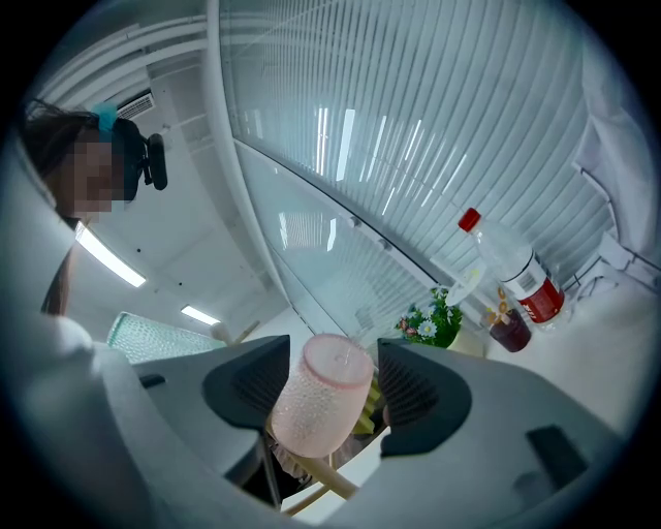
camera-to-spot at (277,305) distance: 4.31 meters
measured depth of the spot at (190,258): 2.21 meters
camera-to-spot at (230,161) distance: 1.17 meters
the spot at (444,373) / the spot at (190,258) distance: 3.37 meters
